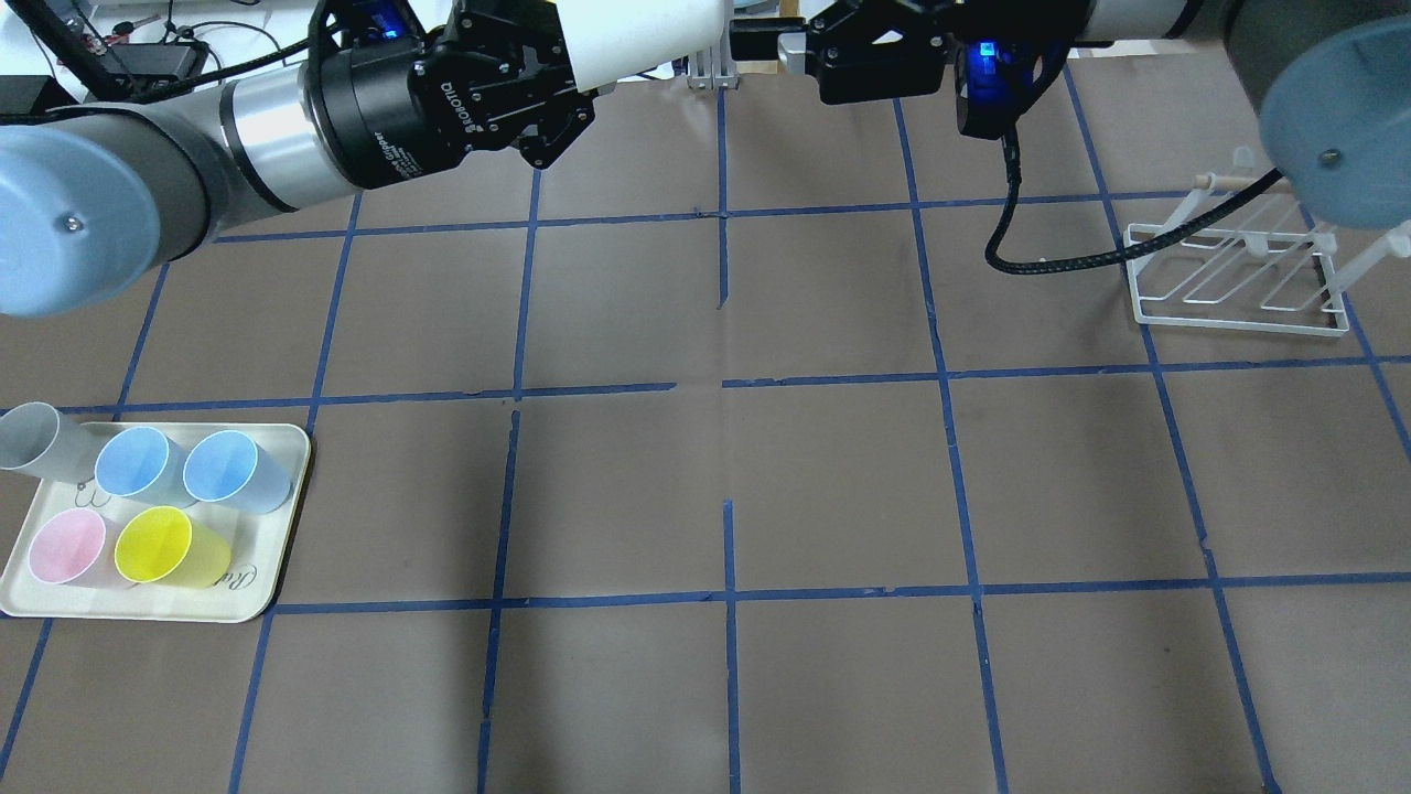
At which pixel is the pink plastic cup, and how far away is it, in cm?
(69, 546), 80.0 cm
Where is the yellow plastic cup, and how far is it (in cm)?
(158, 545), 80.7 cm
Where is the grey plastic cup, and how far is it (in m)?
(36, 440), 0.841 m
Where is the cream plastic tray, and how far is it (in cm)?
(171, 524), 79.5 cm
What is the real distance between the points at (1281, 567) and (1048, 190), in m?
0.495
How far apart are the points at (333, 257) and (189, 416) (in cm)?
25.4
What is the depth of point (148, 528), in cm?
79.1
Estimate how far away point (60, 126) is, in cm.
34.4
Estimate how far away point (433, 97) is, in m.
0.428
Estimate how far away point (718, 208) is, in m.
0.988
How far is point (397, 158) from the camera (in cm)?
43.1
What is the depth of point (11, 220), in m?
0.310
